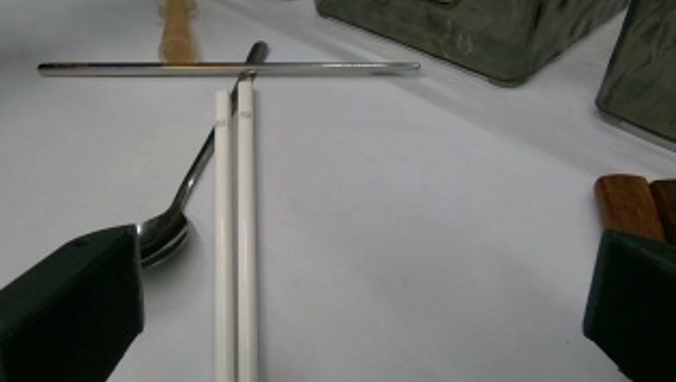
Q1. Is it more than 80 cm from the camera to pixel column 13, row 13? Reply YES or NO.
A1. NO

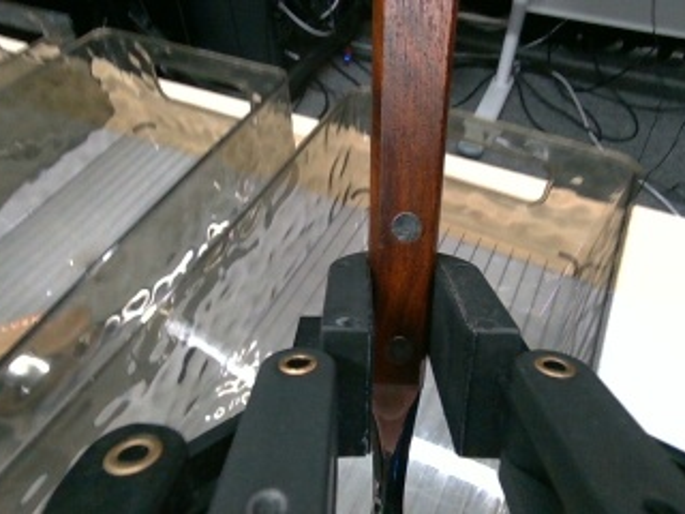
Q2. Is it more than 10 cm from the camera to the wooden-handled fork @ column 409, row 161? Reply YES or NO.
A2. NO

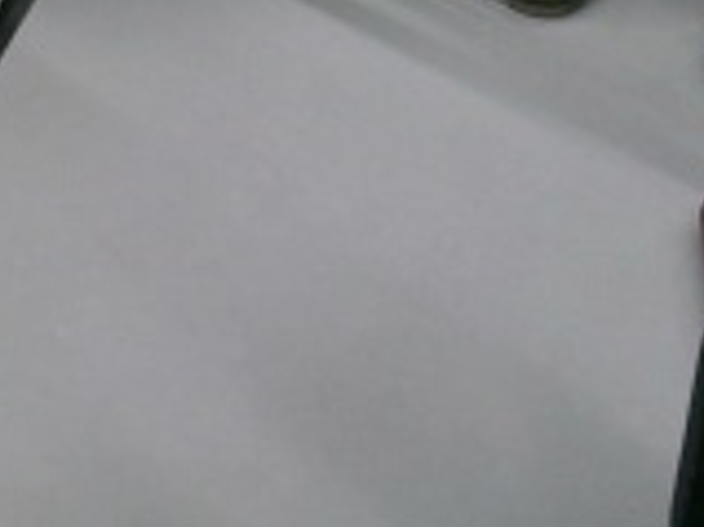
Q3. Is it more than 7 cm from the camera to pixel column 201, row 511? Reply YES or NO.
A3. YES

